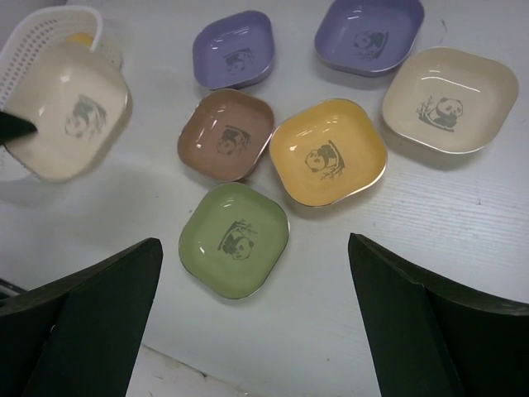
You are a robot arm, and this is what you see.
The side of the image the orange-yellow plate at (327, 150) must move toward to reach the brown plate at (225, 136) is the left.
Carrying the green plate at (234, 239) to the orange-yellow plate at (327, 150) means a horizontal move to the right in the frame.
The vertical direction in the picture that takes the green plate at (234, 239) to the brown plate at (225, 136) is up.
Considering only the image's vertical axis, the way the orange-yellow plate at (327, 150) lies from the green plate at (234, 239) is up.
